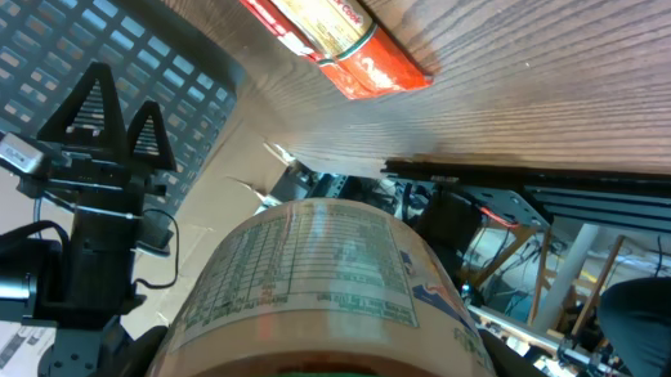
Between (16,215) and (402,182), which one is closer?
(402,182)

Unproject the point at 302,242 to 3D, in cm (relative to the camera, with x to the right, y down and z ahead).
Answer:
(-0.7, 1.1, 8.3)

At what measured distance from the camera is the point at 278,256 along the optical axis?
0.08 metres

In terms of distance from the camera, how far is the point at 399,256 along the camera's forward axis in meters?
0.08

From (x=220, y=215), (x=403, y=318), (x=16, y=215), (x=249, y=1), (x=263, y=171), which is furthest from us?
(x=263, y=171)

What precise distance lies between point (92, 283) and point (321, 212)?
0.33m

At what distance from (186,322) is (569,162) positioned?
0.35m

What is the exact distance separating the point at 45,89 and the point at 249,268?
51.9 cm

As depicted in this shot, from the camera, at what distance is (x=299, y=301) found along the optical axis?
0.07m

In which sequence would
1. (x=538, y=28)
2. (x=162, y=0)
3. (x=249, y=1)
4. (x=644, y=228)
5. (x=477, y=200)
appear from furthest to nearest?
(x=162, y=0)
(x=477, y=200)
(x=644, y=228)
(x=249, y=1)
(x=538, y=28)

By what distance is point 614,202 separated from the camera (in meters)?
0.34

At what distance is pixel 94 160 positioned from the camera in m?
0.33

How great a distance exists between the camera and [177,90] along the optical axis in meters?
0.54

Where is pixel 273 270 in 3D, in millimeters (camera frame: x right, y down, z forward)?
(-11, 15, 76)

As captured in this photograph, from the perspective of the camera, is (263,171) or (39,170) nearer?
(39,170)

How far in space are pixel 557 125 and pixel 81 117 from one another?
14.59 inches

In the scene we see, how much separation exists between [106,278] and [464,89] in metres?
0.34

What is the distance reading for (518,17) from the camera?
0.787 feet

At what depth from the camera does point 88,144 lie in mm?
320

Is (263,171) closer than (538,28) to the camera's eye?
No

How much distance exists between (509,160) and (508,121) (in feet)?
0.22

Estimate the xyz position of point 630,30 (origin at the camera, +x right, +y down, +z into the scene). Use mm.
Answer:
(145, -78, 208)

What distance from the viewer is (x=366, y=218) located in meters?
0.10
